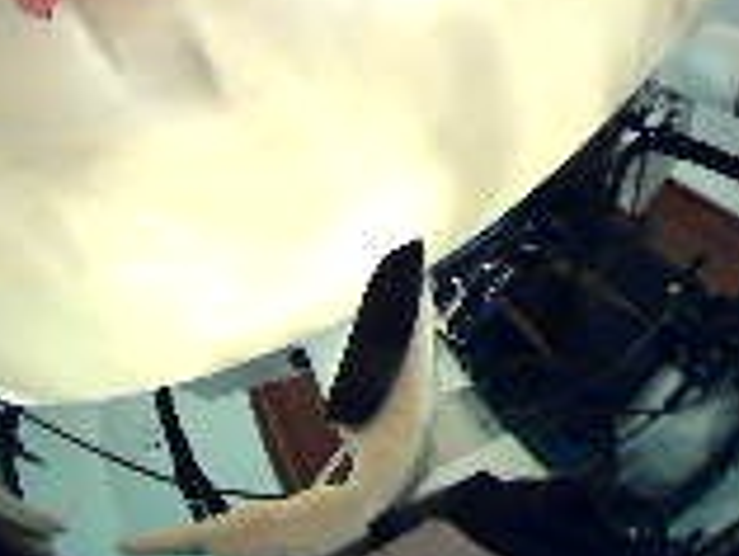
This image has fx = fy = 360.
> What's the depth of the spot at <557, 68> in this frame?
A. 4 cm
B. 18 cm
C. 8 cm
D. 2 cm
B
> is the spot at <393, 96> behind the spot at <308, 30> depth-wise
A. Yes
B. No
A
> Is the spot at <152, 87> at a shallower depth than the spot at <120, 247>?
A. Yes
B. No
A
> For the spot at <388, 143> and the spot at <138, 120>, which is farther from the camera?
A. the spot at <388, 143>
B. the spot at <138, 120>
A
